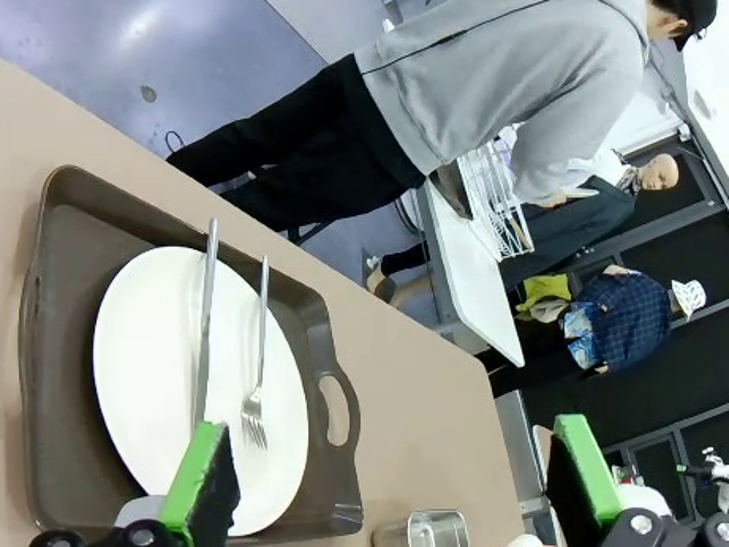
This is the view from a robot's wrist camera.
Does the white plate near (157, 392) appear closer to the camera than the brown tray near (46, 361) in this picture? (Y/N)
N.

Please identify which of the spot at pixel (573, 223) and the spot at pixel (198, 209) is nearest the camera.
The spot at pixel (198, 209).

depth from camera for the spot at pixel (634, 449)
3.90 meters.

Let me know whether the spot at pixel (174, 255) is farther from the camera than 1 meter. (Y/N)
N.

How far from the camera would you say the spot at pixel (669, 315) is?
3.07 meters.

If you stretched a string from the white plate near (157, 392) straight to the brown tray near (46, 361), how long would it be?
0.10 meters.

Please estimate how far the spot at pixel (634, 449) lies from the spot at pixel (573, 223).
2.48 meters.

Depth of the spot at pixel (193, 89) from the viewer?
2.08 meters.

